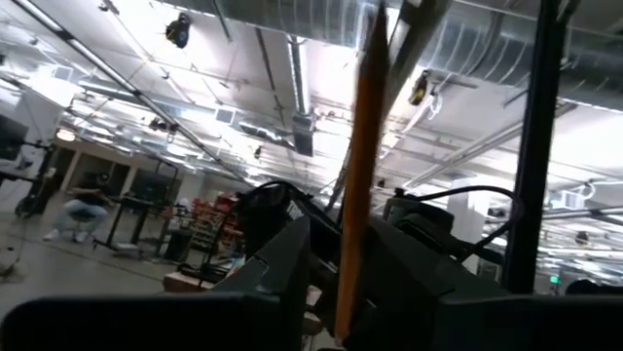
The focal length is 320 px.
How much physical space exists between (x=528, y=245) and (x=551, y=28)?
1.255 feet

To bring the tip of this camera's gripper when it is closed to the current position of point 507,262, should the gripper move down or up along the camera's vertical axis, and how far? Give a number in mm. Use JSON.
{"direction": "down", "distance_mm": 113}

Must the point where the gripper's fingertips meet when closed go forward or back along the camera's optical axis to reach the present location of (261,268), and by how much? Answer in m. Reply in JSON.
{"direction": "back", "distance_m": 0.042}

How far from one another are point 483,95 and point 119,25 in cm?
398.1

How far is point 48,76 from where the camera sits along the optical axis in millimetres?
4664

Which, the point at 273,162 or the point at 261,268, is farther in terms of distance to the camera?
the point at 273,162

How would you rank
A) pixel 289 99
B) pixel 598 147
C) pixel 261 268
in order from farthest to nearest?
pixel 289 99 > pixel 598 147 > pixel 261 268

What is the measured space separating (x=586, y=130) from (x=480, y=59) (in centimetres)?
163.4

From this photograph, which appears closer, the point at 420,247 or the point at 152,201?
the point at 420,247

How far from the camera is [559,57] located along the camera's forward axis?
54.2 centimetres

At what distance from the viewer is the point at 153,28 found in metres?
3.479

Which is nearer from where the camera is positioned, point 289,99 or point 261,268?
point 261,268

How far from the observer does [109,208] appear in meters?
4.862

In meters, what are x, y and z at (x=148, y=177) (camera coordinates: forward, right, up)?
(5.086, -2.675, 0.001)

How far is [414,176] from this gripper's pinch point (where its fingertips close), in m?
5.070

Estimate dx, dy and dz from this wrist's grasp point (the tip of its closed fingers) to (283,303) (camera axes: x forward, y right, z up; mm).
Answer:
(-52, -16, -4)

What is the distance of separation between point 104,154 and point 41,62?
5.156ft

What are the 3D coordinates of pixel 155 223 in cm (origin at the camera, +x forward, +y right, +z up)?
(506.3, -255.2, -73.7)

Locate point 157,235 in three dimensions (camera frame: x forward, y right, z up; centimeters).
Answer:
(504.3, -251.2, -92.2)

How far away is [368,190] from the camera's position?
0.092 metres

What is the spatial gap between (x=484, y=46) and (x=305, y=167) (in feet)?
12.336

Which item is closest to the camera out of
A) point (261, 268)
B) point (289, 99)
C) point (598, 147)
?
point (261, 268)

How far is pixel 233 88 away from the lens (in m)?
4.271

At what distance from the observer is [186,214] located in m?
5.143

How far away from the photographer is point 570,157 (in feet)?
10.816

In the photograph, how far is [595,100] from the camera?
80.97 inches

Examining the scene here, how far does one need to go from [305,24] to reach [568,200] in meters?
4.071
